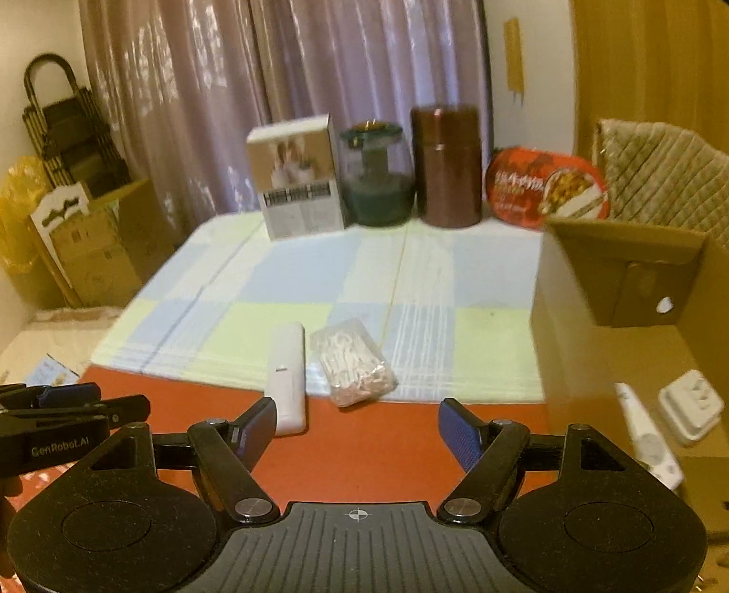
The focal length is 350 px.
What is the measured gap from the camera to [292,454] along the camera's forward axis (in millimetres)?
278

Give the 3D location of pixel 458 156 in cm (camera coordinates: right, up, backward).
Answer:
(14.1, 21.2, -49.6)

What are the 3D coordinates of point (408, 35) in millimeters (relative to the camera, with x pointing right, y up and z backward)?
(165, 964, -1056)

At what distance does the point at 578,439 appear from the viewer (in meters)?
0.073

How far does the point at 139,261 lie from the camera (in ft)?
3.411

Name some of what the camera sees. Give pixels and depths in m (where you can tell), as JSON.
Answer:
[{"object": "white remote", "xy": [648, 436], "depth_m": 0.211}, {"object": "white plug adapter", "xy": [691, 411]}, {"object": "cardboard box", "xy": [597, 350], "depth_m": 0.165}]

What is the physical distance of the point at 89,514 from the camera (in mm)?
41

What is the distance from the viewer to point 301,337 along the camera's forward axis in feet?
1.269

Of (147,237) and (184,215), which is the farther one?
(184,215)

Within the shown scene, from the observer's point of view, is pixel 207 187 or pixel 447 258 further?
pixel 207 187

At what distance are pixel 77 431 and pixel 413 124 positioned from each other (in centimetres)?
54.5

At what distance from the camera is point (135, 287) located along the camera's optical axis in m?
1.039

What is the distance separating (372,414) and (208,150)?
156.6cm

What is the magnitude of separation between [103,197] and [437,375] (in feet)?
4.566

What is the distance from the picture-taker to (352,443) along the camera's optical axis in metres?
0.281

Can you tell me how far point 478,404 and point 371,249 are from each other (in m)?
0.302

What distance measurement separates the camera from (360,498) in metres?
0.240

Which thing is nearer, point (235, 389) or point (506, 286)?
point (235, 389)
